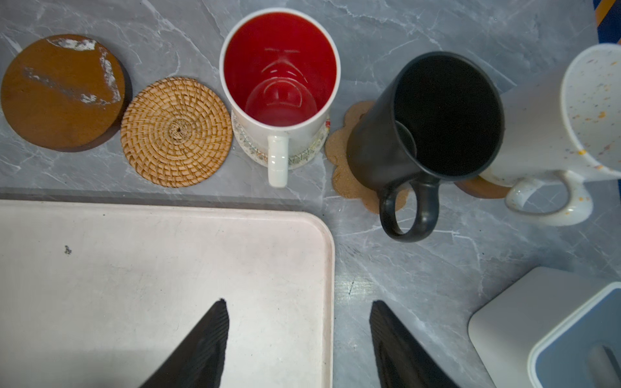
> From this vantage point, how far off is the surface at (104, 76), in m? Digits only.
0.214
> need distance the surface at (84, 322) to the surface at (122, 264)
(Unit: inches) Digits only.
2.2
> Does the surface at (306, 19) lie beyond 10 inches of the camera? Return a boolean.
false
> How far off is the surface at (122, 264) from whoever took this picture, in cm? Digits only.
20.7
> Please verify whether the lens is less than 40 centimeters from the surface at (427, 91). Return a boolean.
true
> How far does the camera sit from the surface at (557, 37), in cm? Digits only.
28.3
